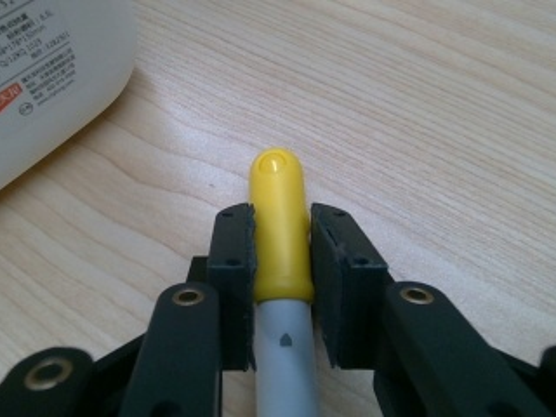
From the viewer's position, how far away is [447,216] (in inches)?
4.89

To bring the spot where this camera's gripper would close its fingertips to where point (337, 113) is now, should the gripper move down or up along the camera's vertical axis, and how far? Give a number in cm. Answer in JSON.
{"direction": "up", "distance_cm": 4.1}

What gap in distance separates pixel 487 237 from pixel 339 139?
5.6 centimetres

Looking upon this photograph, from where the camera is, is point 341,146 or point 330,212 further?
point 341,146

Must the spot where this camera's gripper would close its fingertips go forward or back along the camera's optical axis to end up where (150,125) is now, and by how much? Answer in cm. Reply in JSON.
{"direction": "forward", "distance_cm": 1.9}

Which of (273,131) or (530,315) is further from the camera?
(273,131)

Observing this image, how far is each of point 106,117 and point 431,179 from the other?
0.378 ft

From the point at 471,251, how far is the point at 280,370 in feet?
0.248

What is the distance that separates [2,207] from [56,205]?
1.7 centimetres

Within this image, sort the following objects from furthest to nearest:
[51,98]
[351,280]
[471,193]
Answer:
[471,193]
[51,98]
[351,280]

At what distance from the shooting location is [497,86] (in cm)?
15.0

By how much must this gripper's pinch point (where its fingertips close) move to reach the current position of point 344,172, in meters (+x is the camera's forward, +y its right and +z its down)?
(0.016, 0.022, -0.018)

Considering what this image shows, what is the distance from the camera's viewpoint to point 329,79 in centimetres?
14.7

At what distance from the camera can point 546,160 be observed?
136 mm

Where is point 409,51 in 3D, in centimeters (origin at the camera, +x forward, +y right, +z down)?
(15.6, 5.2, -6.3)

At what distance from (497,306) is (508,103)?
7.9cm

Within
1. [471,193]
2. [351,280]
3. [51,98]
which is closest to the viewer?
[351,280]

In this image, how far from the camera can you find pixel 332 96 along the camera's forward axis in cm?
14.3

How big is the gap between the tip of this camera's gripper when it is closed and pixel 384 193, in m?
0.039

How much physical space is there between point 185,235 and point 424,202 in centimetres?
7.7

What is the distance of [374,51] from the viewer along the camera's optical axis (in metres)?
0.155

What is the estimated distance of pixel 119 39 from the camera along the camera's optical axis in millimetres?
107

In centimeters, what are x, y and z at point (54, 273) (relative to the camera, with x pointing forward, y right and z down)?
(10.7, -6.6, 1.9)

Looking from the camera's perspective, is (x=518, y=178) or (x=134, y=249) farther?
(x=518, y=178)

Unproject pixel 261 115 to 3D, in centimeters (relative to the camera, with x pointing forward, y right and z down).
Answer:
(13.7, -0.6, -3.4)

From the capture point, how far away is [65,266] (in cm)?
10.8

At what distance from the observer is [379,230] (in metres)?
0.121
